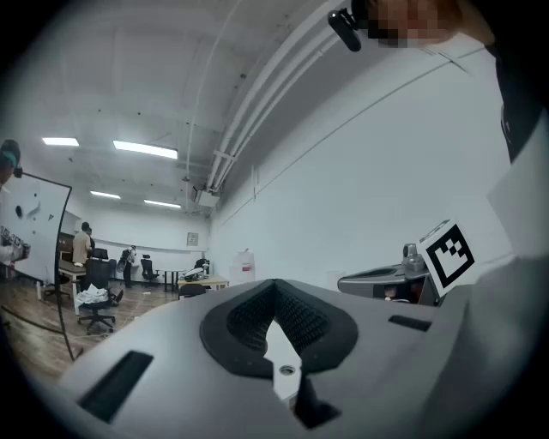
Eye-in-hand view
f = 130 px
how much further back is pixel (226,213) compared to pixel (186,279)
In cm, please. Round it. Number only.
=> 96
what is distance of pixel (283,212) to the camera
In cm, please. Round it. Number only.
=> 131
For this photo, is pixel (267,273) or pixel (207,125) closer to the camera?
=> pixel (267,273)
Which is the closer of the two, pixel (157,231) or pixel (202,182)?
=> pixel (202,182)
